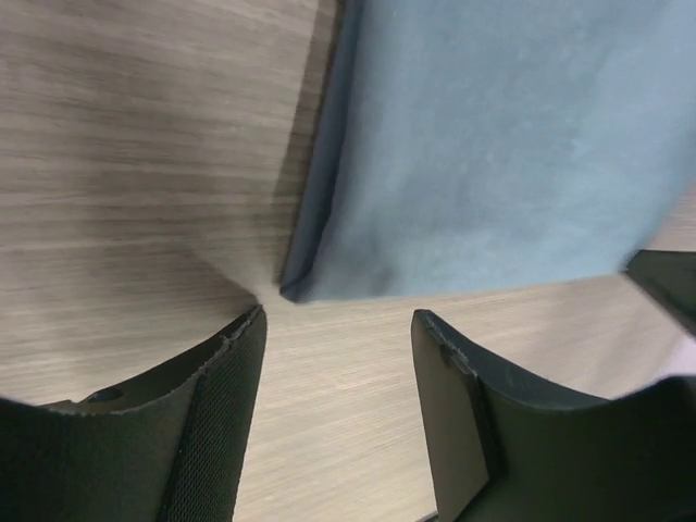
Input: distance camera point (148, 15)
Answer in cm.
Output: The camera is 9.3 cm from point (148, 15).
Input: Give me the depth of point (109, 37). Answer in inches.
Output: Point (109, 37) sits about 3.6 in away.
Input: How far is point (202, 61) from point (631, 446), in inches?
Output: Straight line: 4.4 in.
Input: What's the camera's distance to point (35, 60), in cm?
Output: Looks like 8.6 cm.
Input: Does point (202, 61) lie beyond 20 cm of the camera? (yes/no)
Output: no
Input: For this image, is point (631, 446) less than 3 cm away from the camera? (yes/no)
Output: no
